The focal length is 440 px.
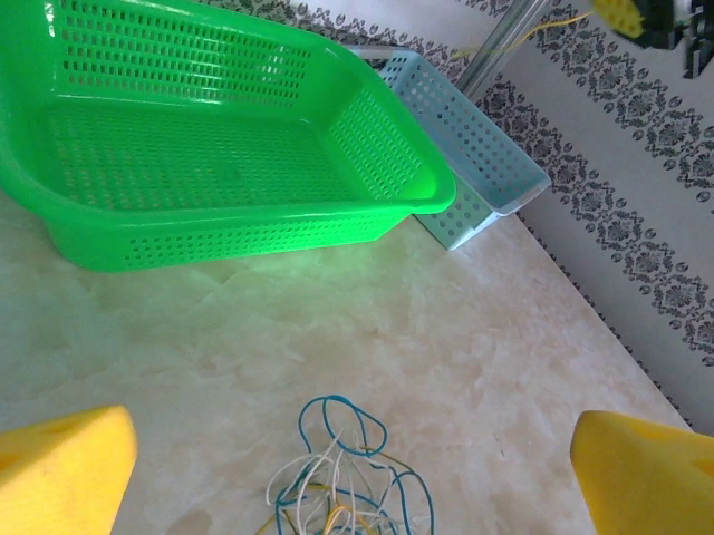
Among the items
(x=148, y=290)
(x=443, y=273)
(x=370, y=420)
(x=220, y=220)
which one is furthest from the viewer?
(x=443, y=273)

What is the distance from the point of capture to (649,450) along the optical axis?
0.238 feet

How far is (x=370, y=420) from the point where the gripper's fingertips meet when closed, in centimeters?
26.4

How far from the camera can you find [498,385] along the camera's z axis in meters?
0.435

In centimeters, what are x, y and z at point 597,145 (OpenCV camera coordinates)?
(37.4, -19.0, 65.6)

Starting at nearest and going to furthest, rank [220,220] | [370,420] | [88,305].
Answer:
[220,220] < [88,305] < [370,420]

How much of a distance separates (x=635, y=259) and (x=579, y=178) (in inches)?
5.78

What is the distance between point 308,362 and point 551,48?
0.643m

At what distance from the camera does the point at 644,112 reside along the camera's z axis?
605 millimetres

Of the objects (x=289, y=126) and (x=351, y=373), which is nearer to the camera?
(x=351, y=373)

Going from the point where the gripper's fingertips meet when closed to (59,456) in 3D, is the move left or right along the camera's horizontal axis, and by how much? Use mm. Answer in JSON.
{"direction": "left", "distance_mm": 49}

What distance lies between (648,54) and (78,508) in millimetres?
765

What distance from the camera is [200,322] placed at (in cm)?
32.7

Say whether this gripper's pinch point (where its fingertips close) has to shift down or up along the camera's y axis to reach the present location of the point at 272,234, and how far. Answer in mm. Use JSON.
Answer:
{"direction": "up", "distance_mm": 63}

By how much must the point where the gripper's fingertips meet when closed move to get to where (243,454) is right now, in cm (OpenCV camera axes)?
(-7.0, 8.5, 19.1)

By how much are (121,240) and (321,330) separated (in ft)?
0.565

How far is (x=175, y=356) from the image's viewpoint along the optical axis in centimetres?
30.3

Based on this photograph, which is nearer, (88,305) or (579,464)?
(579,464)

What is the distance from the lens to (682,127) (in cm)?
57.5

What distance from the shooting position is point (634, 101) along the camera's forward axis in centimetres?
61.1

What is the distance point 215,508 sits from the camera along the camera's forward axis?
25.9cm

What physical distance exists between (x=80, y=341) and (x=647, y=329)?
0.709 m

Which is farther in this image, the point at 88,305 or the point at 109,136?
the point at 109,136

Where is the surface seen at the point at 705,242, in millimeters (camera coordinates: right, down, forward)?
(471, -38, 574)

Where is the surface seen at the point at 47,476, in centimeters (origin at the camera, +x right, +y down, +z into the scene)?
(-4.9, 3.3, 7.0)

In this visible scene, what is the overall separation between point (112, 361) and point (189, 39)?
12.19 inches

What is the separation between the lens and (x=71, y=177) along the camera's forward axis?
1.133 ft
